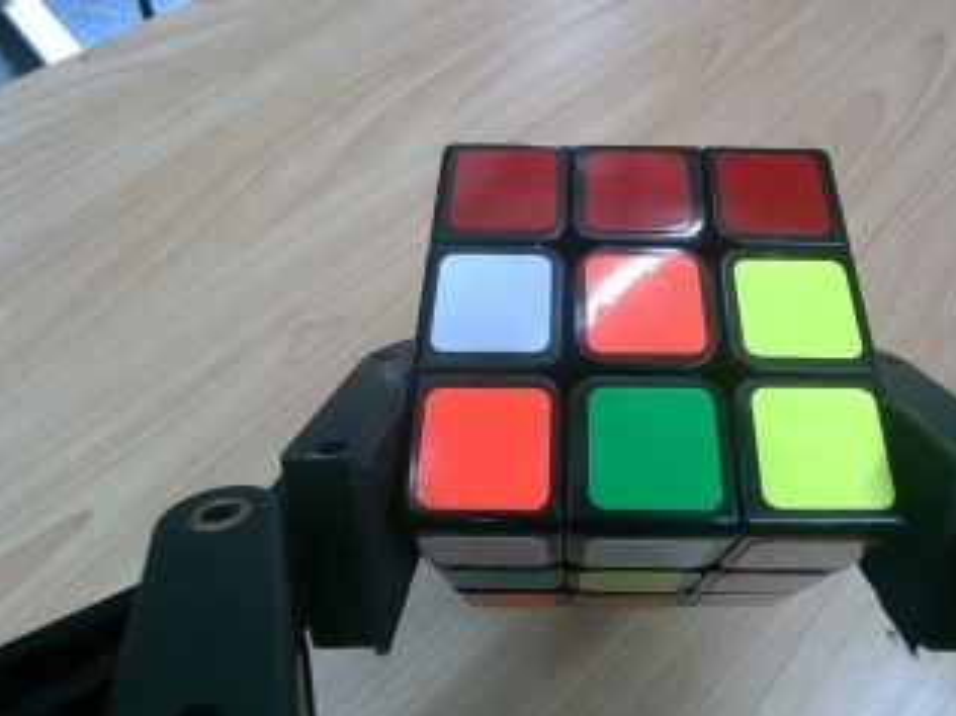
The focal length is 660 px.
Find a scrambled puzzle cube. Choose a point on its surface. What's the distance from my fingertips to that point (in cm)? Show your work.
Where the fingertips would meet: pixel (623, 408), depth ≈ 11.4 cm
Scrambled puzzle cube: pixel (650, 468), depth ≈ 7.9 cm
Ahead = object depth - fingertip depth = 7.9 - 11.4 = -3.5 cm
Right of the fingertips ≈ 0.0 cm
Down from the fingertips ≈ 0.5 cm
Straight-line distance = sqrt(ahead^2 + right^2 + down^2) = sqrt((-3.5)^2 + 0.0^2 + 0.5^2) = 3.5 cm
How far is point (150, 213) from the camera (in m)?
0.228
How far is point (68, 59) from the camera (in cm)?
27.2
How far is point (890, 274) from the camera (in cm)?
21.0
